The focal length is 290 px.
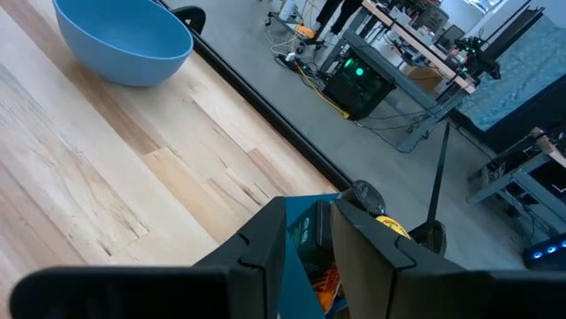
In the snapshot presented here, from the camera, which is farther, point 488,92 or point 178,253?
point 488,92

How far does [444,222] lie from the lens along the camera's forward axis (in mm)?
2514

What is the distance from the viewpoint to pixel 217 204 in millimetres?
330

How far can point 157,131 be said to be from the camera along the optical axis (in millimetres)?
354

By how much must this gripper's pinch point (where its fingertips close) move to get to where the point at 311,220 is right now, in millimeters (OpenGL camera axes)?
(17, -39, -176)

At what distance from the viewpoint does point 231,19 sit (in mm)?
3076

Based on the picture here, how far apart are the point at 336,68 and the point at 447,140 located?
2280 millimetres

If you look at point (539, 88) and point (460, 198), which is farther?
point (539, 88)

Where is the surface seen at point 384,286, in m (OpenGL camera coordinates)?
(0.022, -0.028, -0.063)

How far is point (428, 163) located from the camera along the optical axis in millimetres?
3276

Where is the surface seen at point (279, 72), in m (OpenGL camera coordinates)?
(-0.043, 0.881, -2.835)

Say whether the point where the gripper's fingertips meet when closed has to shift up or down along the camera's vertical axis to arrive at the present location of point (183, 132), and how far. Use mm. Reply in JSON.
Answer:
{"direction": "up", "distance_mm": 57}

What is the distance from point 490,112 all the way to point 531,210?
207.9 centimetres

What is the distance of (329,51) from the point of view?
3.51 m

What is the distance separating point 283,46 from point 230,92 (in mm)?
3024

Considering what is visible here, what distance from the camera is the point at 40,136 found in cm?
27.4

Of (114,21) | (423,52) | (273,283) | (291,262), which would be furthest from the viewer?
(423,52)

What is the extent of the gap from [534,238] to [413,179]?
5.878 ft

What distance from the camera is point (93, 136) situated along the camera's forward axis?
0.994 ft

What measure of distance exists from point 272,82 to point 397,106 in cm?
169.8

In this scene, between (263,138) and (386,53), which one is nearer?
(263,138)

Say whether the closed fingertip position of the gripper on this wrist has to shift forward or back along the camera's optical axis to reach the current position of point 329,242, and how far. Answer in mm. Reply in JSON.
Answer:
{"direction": "forward", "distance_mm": 153}

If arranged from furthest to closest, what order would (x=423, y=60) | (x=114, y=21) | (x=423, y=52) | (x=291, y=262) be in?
(x=423, y=60) > (x=423, y=52) > (x=114, y=21) > (x=291, y=262)

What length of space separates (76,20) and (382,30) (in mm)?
3396

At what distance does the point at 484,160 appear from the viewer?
453.2 cm

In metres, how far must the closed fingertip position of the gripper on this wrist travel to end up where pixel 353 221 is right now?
0.03

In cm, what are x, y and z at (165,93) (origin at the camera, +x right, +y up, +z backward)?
(-16.6, 9.6, -40.5)
